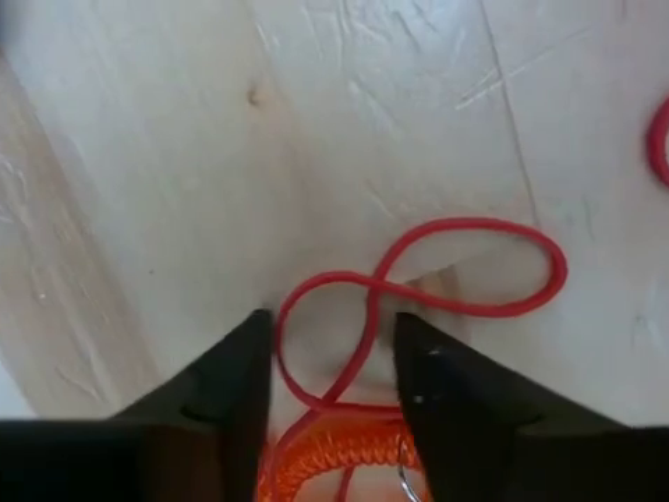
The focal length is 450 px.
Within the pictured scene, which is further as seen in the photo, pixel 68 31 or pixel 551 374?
pixel 551 374

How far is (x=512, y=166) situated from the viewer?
0.311 feet

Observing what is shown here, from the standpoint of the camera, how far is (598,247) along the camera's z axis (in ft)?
0.33

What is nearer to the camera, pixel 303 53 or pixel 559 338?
pixel 303 53

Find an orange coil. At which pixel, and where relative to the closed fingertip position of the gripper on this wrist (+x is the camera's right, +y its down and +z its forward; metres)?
(333, 445), offset (0.000, 0.027, -0.003)

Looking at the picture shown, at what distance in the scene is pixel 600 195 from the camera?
9.8 centimetres

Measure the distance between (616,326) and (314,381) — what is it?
69 mm

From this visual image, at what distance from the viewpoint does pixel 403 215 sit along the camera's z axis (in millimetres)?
96

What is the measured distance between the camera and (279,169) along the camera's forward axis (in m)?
0.09

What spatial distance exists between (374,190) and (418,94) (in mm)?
20

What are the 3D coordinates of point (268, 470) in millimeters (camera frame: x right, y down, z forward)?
(-16, 54, 109)

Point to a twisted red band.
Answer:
[431,285]

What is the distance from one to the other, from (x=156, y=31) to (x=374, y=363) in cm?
8.2

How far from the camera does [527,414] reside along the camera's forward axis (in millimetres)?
63

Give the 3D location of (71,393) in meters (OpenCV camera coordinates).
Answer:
(-0.061, 0.033, 0.099)

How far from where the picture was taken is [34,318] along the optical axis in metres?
0.09

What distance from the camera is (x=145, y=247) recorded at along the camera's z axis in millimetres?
92

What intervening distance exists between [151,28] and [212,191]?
0.03 metres
